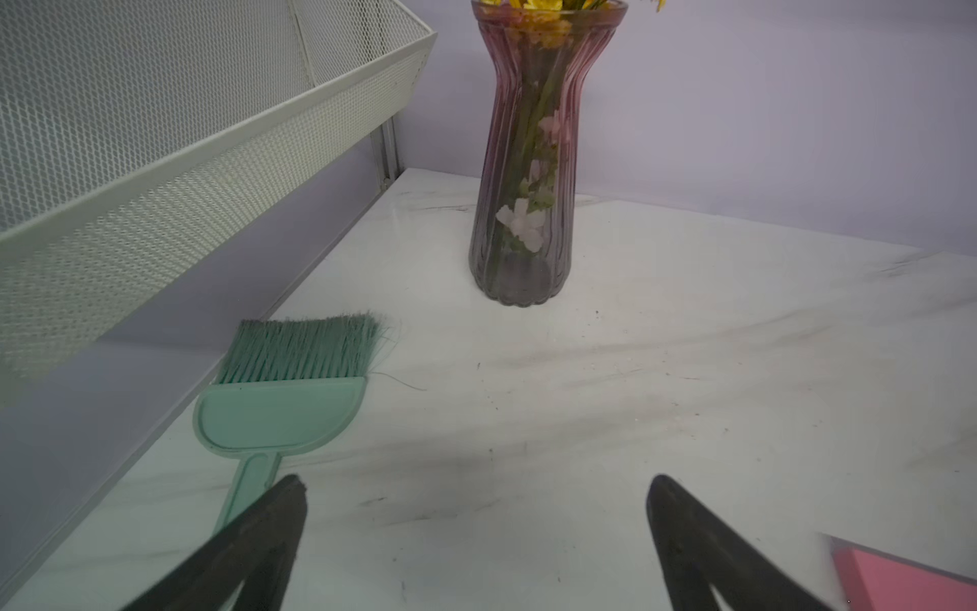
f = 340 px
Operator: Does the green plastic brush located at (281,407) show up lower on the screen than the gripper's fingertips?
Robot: no
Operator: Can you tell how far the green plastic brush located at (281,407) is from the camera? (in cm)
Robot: 25.6
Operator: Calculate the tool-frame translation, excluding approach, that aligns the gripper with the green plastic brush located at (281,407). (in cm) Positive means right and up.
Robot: [-14.8, -9.4]
